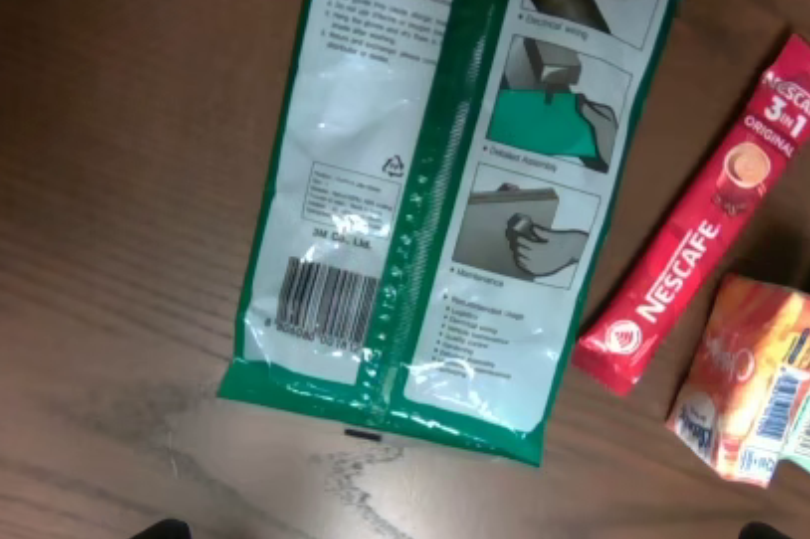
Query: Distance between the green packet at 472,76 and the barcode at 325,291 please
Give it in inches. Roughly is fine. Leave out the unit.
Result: 4
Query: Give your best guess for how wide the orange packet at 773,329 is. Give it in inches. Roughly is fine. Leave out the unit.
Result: 2
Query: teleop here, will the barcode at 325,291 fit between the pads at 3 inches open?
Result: yep
